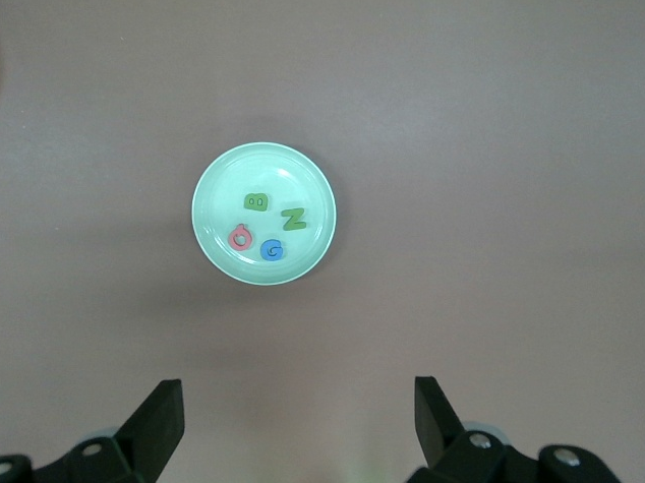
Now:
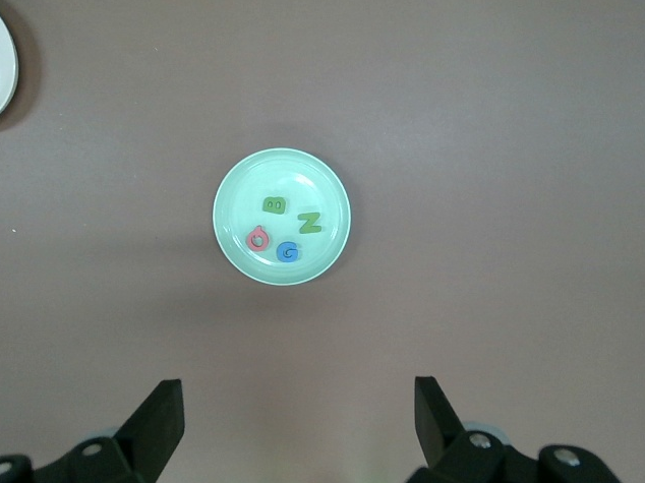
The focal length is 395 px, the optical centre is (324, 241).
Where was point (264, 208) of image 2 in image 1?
[245, 206]
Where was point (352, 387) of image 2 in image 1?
[343, 385]
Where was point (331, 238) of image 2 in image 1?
[316, 234]
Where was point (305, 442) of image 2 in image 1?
[298, 441]
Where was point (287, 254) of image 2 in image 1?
[271, 252]
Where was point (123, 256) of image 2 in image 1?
[100, 260]
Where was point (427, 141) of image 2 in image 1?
[413, 131]
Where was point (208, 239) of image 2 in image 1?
[188, 239]
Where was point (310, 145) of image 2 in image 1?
[292, 138]
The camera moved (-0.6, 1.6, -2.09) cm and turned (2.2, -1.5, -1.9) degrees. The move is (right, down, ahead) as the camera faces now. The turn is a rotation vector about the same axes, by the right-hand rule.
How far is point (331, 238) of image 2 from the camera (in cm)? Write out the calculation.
Same point in image 1: (316, 234)
Lens distortion: small
Corrected for the turn = (316, 234) rotated by (-2.2, 1.5, 1.9) degrees = (326, 249)
Parallax in y = 249 - 238 = 11 px
Pixels from centre = 249 - 241 = 8 px
Depth = (focal length * move down - pixels from centre * move ahead) / parallax = (395 * 1.6 - 8 * (-2.09)) / 11 = (632 - (-16.72)) / 11 = 648.72 / 11 = 59.0 cm
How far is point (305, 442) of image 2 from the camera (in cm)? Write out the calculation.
Same point in image 1: (298, 441)
Lens distortion: small
Corrected for the turn = (298, 441) rotated by (-2.2, 1.5, 1.9) degrees = (301, 459)
Parallax in y = 459 - 442 = 17 px
Pixels from centre = 459 - 241 = 218 px
Depth = (focal length * move down - pixels from centre * move ahead) / parallax = (395 * 1.6 - 218 * (-2.09)) / 17 = (632 - (-455.62)) / 17 = 1087.62 / 17 = 64.0 cm
